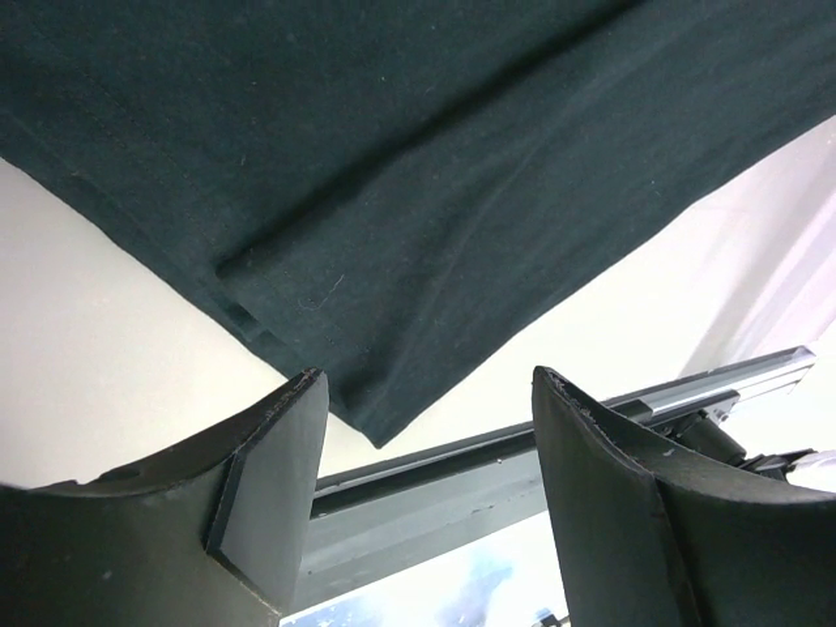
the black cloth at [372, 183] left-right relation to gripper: left
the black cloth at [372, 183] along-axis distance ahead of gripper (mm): 75
